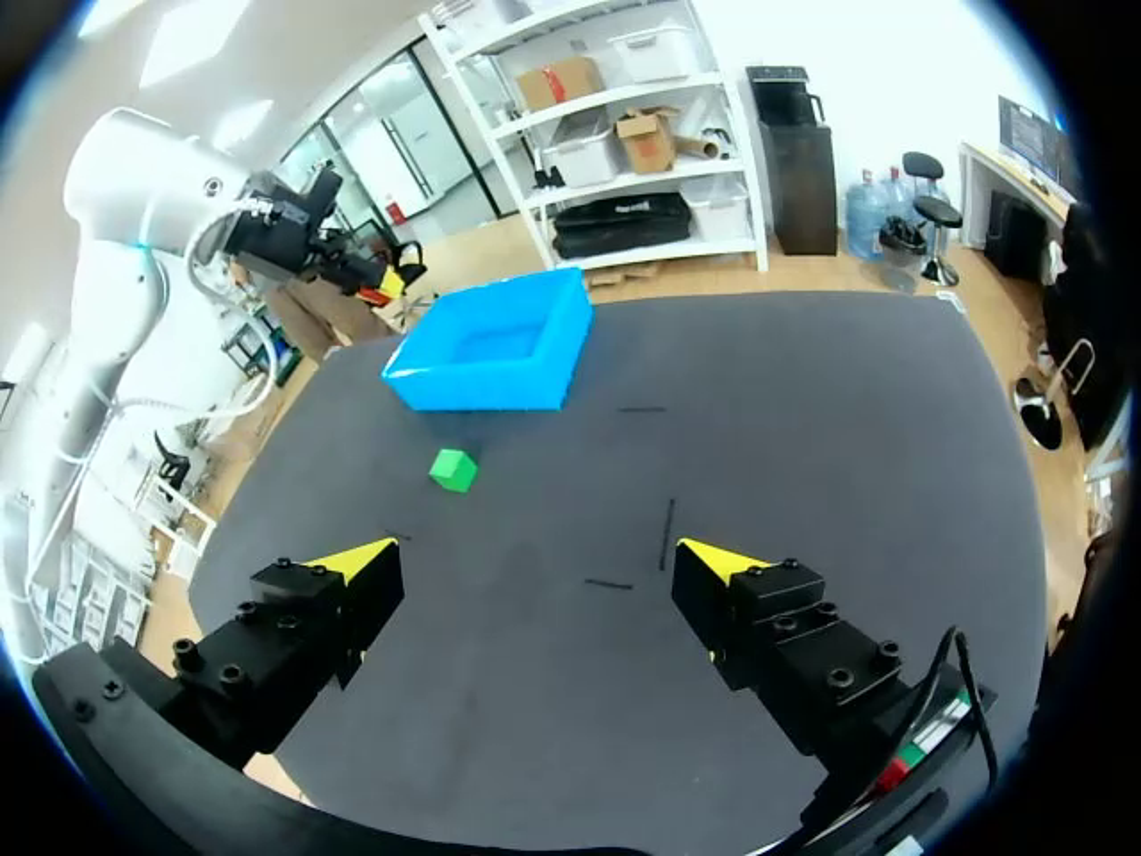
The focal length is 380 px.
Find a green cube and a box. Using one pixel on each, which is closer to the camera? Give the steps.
Green cube: pixel (453, 469), depth ≈ 34.8 cm
Box: pixel (469, 382), depth ≈ 38.5 cm
Comparison: 34.8 < 38.5
Answer: green cube
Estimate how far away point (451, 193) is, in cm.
334.9
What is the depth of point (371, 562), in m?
0.091
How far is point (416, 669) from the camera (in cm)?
25.0
